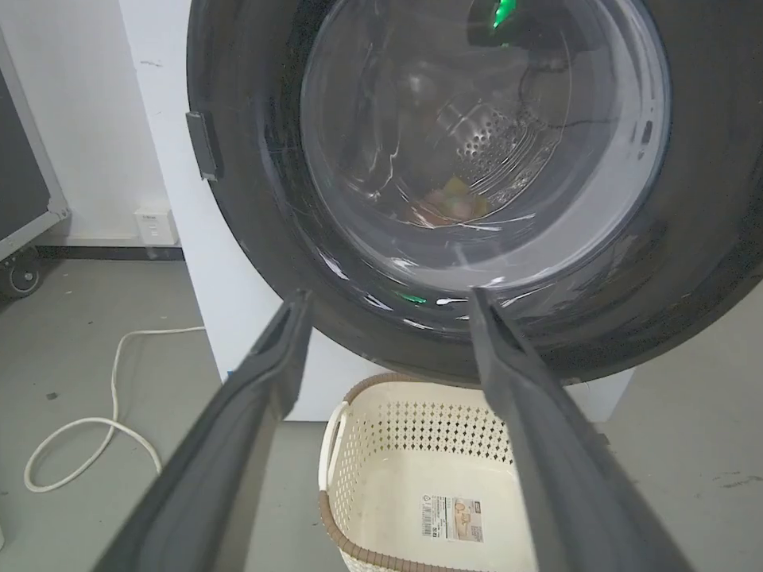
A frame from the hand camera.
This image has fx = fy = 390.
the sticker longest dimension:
8.2 centimeters
